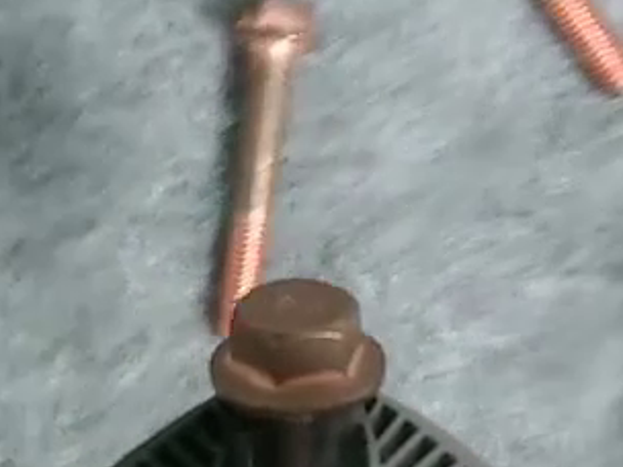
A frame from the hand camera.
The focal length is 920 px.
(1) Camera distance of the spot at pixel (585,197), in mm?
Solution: Along the camera's viewing axis, the spot at pixel (585,197) is 210 mm out.
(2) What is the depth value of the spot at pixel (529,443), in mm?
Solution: Measured from the camera, the spot at pixel (529,443) is 209 mm away.
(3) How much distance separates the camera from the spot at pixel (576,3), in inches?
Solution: The camera sees the spot at pixel (576,3) at a depth of 8.0 in.
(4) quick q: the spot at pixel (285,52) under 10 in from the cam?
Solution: Yep.
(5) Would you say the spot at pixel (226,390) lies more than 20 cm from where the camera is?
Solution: Nope.
